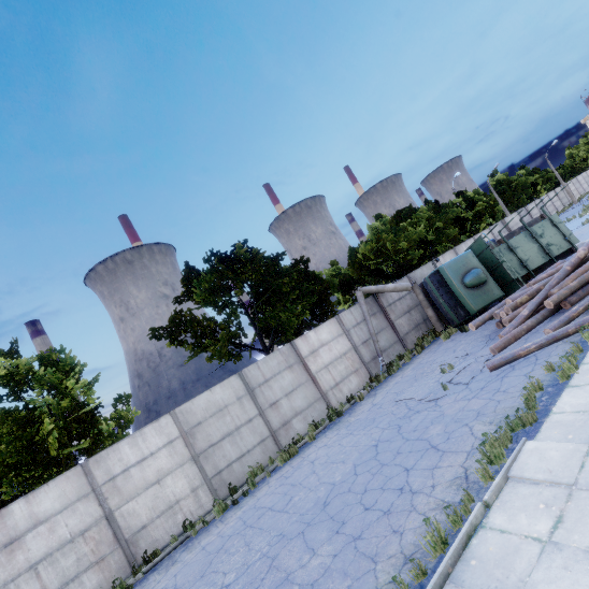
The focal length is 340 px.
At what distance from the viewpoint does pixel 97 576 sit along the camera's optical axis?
34.4 feet

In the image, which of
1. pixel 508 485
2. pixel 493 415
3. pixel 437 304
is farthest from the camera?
pixel 437 304

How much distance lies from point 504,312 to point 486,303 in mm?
3184

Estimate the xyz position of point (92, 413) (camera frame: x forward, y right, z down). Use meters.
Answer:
(13.46, -7.62, 4.54)

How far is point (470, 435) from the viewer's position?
7.47m

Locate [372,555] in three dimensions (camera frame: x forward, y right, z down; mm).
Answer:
(5736, 1333, 4418)

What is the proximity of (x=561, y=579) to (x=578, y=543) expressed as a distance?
1.85 feet

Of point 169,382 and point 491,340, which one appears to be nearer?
point 491,340

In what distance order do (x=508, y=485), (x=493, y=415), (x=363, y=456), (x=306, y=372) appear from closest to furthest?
(x=508, y=485) → (x=493, y=415) → (x=363, y=456) → (x=306, y=372)

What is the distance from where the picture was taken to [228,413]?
44.6 feet

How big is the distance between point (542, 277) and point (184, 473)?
1559 centimetres

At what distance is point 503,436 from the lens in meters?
6.29

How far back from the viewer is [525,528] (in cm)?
455

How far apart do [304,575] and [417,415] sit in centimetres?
543

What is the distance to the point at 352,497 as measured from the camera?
7846mm

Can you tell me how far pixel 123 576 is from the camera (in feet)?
35.2

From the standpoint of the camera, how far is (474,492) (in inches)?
226

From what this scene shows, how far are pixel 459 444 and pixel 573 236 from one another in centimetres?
1715

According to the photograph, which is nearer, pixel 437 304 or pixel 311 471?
pixel 311 471

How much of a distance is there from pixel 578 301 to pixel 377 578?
11.3 m

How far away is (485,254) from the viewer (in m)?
16.8

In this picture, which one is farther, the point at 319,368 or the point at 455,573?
the point at 319,368

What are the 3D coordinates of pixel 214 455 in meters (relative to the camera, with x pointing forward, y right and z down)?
(12.89, -2.93, 5.98)
